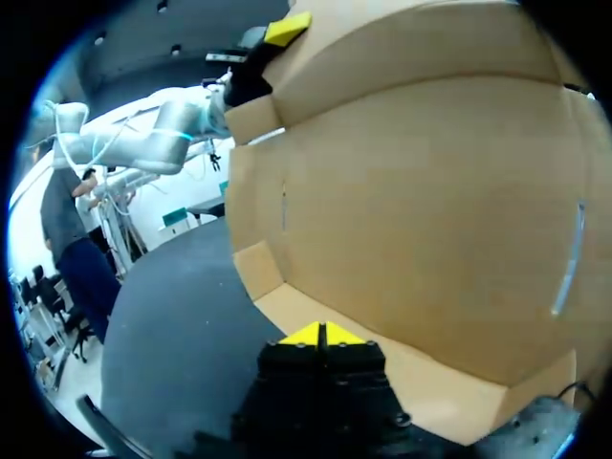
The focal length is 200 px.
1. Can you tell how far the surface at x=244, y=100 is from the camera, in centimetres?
19.4cm.
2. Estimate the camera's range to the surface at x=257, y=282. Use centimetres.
Its depth is about 17.9cm.
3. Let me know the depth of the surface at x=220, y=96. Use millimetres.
The depth is 209mm.
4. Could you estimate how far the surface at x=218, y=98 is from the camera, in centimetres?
Roughly 21.4cm from the viewpoint.
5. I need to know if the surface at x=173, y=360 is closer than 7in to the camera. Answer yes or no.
Yes
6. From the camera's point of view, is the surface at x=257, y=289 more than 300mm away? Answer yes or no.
No
